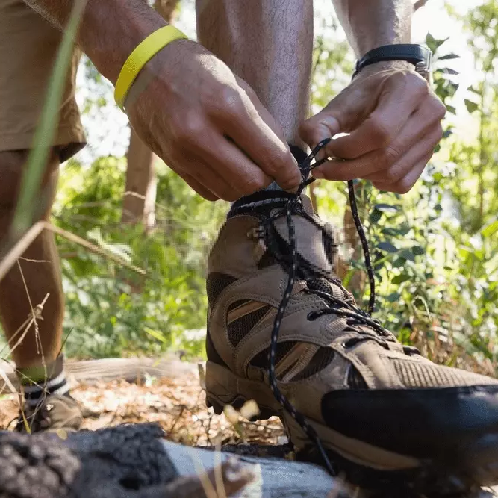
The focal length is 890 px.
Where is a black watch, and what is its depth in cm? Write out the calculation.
Pixel: (400, 54)
Edge pixels: (361, 57), (431, 60)
Apparent size = sqrt((431 - 361)^2 + (60 - 57)^2) = 70 px
True size: about 6.7 cm
Depth = focal length * true size / apparent size = 890 * 6.7 / 70 = 85.2 cm
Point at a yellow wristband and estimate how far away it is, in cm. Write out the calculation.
Pixel: (142, 59)
Edge pixels: (114, 98), (170, 26)
Apparent size = sqrt((170 - 114)^2 + (98 - 26)^2) = 91 px
True size: about 6.8 cm
Depth = focal length * true size / apparent size = 890 * 6.8 / 91 = 66.5 cm
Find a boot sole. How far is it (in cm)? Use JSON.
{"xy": [378, 460], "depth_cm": 59.6}
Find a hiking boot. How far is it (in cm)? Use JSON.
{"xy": [346, 366], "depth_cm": 64.4}
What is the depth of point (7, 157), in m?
1.065
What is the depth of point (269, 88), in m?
0.773
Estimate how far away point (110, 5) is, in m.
0.684
